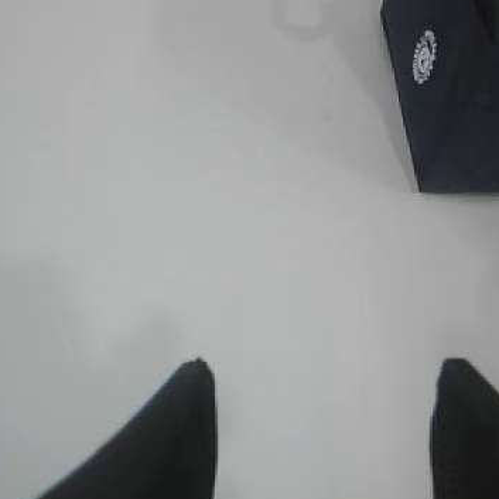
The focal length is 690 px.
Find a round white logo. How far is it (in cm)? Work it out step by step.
Location: (426, 50)
Opposite edges: (424, 31), (424, 81)
Span in pixels = 81 - 31 = 50 px
True span ≈ 3.3 cm
Distance = focal length · true span / span in pixels = 690 · 3.3 / 50 = 45.5 cm
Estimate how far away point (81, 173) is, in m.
0.475
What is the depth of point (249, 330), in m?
0.403
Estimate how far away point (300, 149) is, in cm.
49.6
